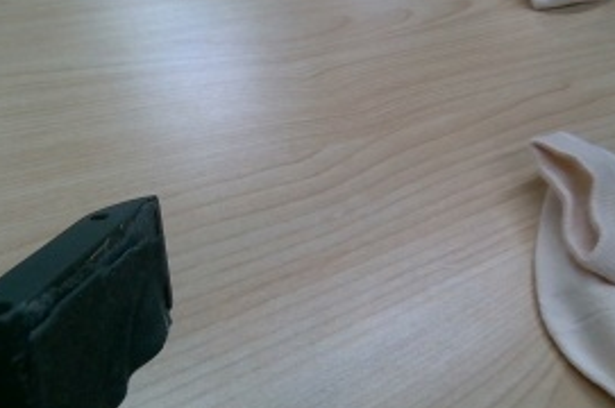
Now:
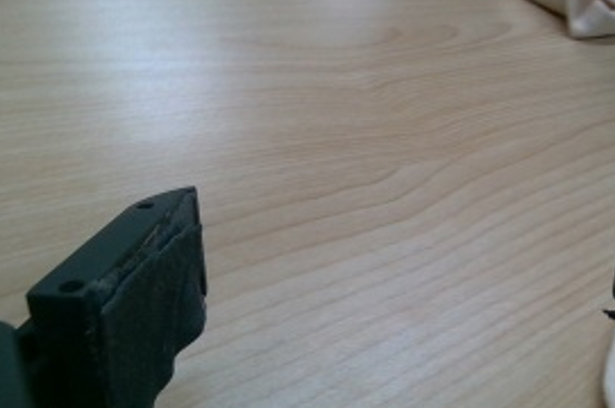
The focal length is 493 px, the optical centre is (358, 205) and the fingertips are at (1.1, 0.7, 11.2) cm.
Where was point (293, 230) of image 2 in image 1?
[215, 205]
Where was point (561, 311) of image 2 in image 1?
[461, 268]
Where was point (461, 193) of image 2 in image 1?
[381, 167]
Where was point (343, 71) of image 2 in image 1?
[287, 62]
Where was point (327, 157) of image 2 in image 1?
[257, 141]
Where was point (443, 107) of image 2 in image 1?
[380, 88]
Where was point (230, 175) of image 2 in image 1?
[168, 162]
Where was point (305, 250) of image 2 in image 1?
[222, 222]
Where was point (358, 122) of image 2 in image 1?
[291, 108]
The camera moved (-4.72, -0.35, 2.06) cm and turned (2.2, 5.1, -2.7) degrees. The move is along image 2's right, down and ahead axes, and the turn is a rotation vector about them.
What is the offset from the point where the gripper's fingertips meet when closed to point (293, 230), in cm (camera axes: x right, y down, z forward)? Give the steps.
Match in image 1: (215, 205)
Lens distortion: small
With the camera's turn undone = (215, 205) rotated by (-2.2, -5.1, 2.7) degrees = (166, 216)
Disparity in x = 166 - 293 = -127 px
Pixels from centre = 166 - 358 = -192 px
Depth = (focal length * move right - pixels from centre * move ahead) / disparity = (493 * (-4.72) - (-192) * 2.06) / (-127) = (-2326.96 - (-395.52)) / (-127) = -1931.44 / (-127) = 15.2 cm
Right of the camera = (x - centre x) * depth / focal length = (293 - 358) * 15.2 / 493 = -2.0 cm
Down from the camera = (y - centre y) * depth / focal length = (230 - 205) * 15.2 / 493 = 0.8 cm
Offset = (right, down, depth) - fingertips = (-2.0, 0.8, 15.2) - (1.1, 0.7, 11.2) = (-3.1, 0.1, 4.0) cm
Would the fingertips close on that exact spot? no
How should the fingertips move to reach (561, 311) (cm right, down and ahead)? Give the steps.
Match in image 1: (461, 268)
Lens distortion: small
With the camera's turn undone = (461, 268) rotated by (-2.2, -5.1, 2.7) degrees = (413, 290)
Disparity in x = 413 - 561 = -148 px
Pixels from centre = 413 - 358 = 55 px
Depth = (focal length * move right - pixels from centre * move ahead) / disparity = (493 * (-4.72) - 55 * 2.06) / (-148) = (-2326.96 - 113.3) / (-148) = -2440.26 / (-148) = 16.5 cm
Right of the camera = (x - centre x) * depth / focal length = (561 - 358) * 16.5 / 493 = 6.8 cm
Down from the camera = (y - centre y) * depth / focal length = (311 - 205) * 16.5 / 493 = 3.5 cm
Offset = (right, down, depth) - fingertips = (6.8, 3.5, 16.5) - (1.1, 0.7, 11.2) = (5.7, 2.8, 5.3) cm
Would the fingertips close on that exact spot? no
